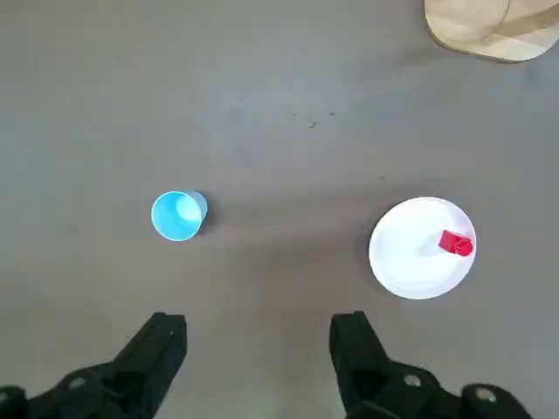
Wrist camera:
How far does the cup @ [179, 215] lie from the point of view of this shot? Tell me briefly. It's 56.5 centimetres away.
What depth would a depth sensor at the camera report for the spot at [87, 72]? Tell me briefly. Roughly 54.2 centimetres from the viewpoint.
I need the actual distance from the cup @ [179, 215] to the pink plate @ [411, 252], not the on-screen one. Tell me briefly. Somewhere around 40.2 centimetres.
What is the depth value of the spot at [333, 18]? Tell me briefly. Estimated at 52.0 centimetres.
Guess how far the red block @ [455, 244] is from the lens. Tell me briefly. Roughly 56.9 centimetres from the viewpoint.
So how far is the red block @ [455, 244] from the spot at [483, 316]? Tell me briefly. It comes to 16.6 centimetres.
